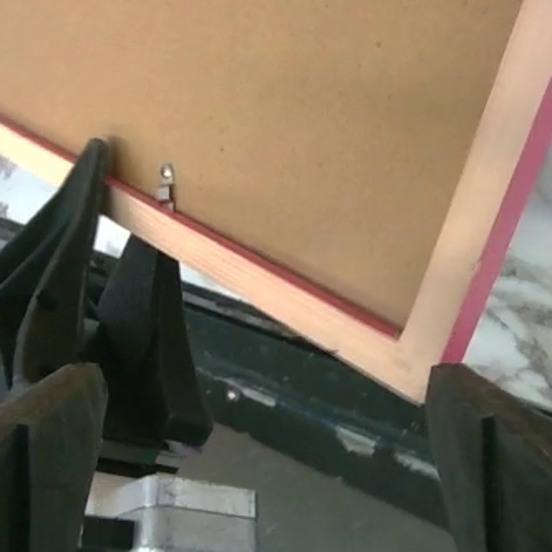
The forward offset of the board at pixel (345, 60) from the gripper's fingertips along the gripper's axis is 12 cm.
